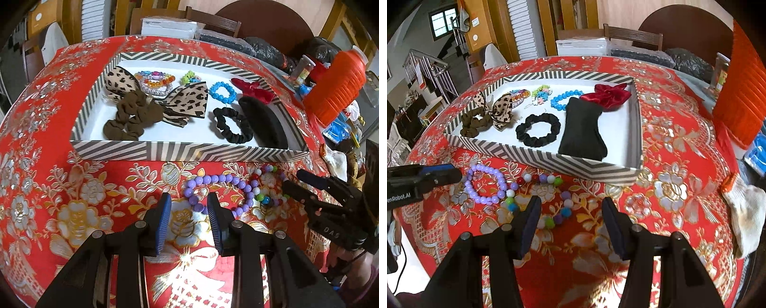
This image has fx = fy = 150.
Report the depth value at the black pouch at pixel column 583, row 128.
around 5.9 in
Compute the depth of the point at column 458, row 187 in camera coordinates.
around 6.5 in
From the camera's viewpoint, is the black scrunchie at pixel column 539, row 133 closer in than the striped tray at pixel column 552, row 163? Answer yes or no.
no
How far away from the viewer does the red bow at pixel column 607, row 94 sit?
around 8.4 in
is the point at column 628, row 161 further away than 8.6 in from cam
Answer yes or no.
no
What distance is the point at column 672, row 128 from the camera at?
around 7.6 in
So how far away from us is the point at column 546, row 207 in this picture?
around 5.6 in
